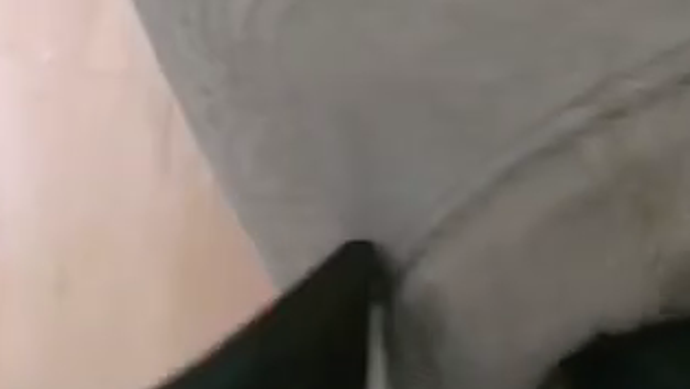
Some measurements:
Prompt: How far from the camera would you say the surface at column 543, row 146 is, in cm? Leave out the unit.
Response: 8.2

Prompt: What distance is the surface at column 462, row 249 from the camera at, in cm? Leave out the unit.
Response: 8.6

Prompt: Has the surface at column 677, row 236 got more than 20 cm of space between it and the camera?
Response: No

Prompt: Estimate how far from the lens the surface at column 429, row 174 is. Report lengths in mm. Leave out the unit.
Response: 97

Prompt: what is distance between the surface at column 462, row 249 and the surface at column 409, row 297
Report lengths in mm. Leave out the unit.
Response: 10

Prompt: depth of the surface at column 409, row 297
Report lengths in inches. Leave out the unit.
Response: 3.6

